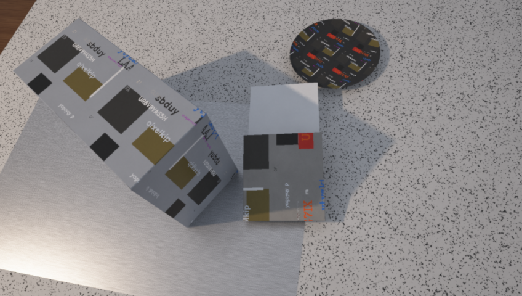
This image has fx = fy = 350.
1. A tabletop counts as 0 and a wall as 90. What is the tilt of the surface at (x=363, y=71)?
21°.
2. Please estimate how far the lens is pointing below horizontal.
63°.
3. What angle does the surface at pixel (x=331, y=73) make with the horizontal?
0°.
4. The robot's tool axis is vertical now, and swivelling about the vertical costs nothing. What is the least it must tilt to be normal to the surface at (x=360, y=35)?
20°.
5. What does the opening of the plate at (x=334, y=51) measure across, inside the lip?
14.1 centimeters.
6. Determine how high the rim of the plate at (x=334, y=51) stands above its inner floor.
0.9 centimeters.
